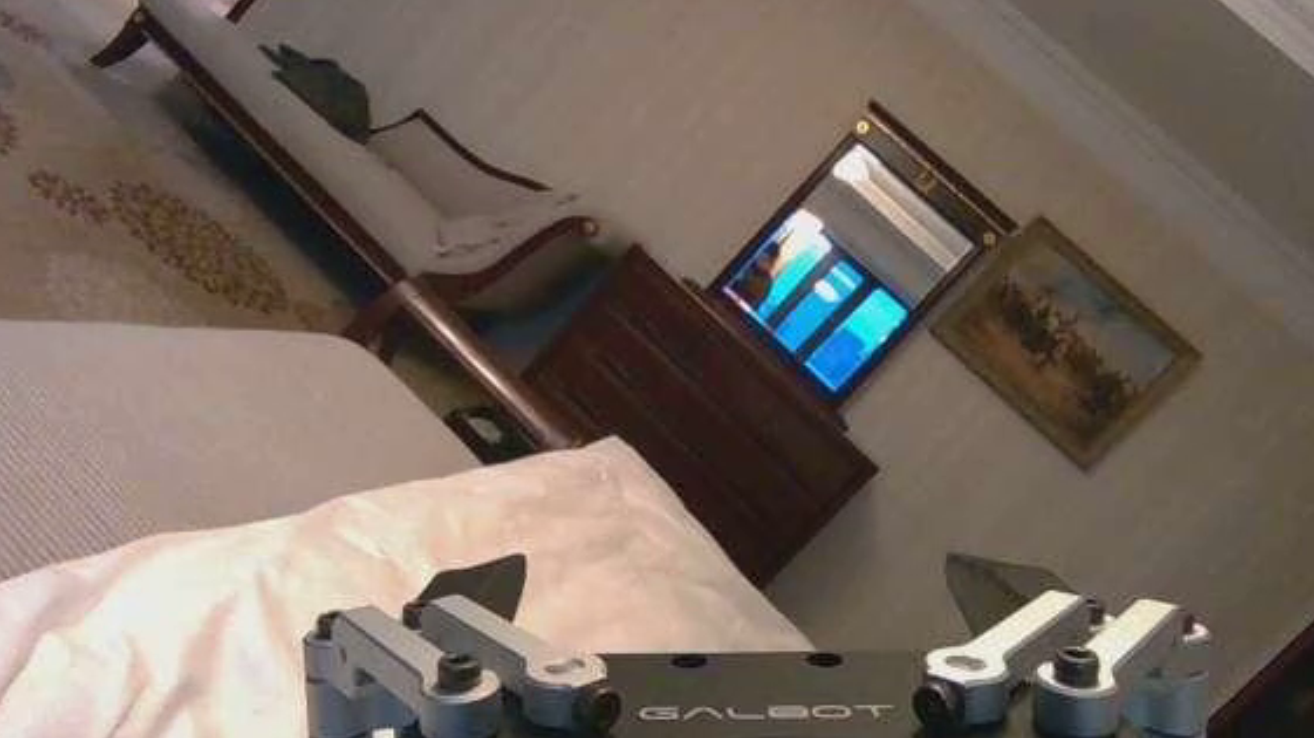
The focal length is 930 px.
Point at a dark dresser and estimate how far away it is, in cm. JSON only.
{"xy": [696, 406], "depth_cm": 319.1}
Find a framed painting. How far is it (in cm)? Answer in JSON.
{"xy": [1064, 343], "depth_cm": 348.9}
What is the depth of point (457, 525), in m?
1.021
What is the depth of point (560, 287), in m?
3.420
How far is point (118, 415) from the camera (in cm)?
103.1
